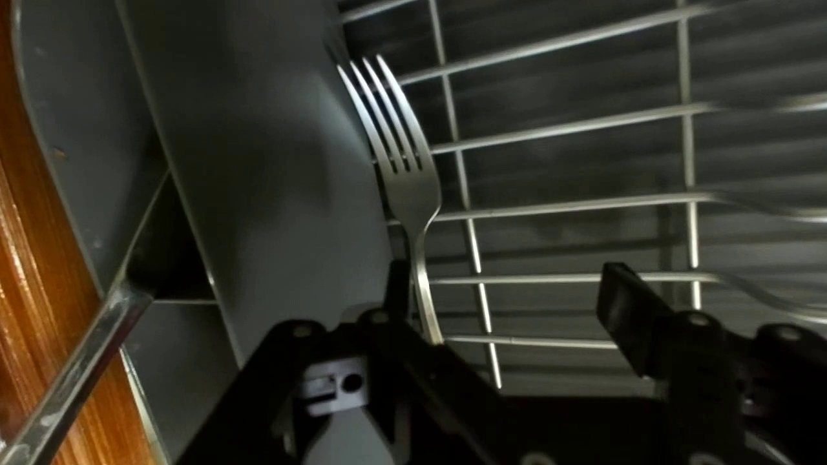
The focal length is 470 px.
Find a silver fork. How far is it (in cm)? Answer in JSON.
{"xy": [406, 165], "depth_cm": 21.5}
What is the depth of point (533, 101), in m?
0.20
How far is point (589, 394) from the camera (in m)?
0.23
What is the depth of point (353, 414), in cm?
19.9
